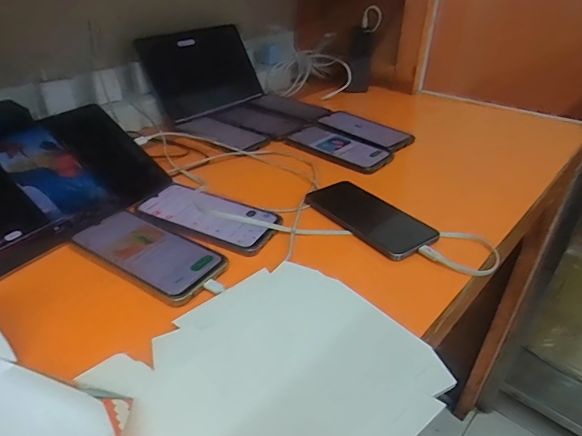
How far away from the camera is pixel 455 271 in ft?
1.445

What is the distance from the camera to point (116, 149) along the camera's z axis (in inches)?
21.88

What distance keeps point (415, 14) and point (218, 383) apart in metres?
0.828

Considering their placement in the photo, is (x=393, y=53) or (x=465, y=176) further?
(x=465, y=176)

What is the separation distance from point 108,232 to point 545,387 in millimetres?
1217

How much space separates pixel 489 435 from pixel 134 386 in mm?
1118

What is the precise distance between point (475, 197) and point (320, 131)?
59.3 cm

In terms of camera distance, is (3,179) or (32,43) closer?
(3,179)

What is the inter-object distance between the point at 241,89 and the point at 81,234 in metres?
0.504

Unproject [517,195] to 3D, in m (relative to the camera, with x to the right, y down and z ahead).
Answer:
(0.542, -0.054, 1.036)

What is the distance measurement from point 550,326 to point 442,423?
1.237 ft

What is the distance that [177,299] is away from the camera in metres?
0.387

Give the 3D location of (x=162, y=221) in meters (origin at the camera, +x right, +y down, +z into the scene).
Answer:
(-0.150, 0.004, 0.484)

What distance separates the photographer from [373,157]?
0.644 m

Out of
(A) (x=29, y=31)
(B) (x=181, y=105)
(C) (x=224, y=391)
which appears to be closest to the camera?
(C) (x=224, y=391)

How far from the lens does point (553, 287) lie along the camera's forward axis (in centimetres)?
104.0

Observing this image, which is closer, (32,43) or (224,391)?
(224,391)

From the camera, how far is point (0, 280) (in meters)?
0.400

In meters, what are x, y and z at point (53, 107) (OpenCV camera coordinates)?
(-0.372, -0.173, 0.650)

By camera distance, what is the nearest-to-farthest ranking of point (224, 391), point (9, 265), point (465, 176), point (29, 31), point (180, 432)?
point (180, 432) < point (224, 391) < point (9, 265) < point (29, 31) < point (465, 176)

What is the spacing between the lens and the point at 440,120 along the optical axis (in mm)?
952

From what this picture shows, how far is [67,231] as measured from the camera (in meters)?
0.458

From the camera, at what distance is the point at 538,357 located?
1144 millimetres
